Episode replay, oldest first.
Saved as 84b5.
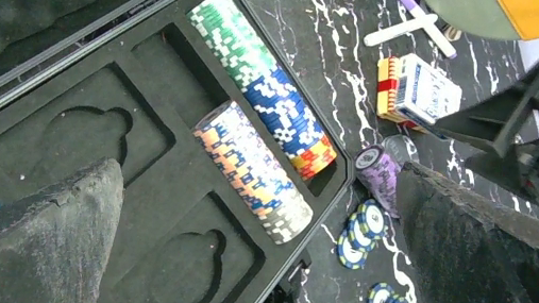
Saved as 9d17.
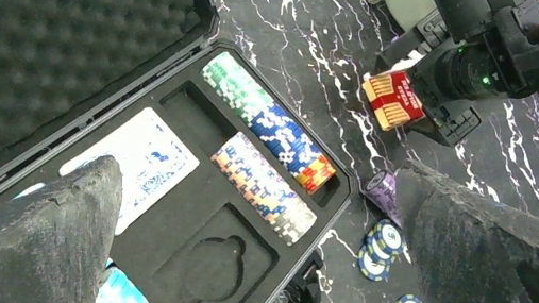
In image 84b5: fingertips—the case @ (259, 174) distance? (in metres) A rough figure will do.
Straight-line range from the fingertips to the case @ (259, 174): 0.17 m.
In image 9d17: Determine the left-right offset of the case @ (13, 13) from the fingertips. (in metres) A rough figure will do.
Taken left-right from the claw, the case @ (13, 13) is located 0.18 m to the left.
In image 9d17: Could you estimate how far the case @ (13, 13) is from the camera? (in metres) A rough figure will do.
The range from the camera to the case @ (13, 13) is 0.34 m.
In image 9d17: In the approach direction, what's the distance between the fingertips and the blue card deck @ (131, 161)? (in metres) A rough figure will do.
The forward offset of the blue card deck @ (131, 161) from the gripper's fingertips along the gripper's axis is 0.12 m.
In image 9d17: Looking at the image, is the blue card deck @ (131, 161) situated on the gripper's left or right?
To bring the tool in line with the blue card deck @ (131, 161), nudge it left.
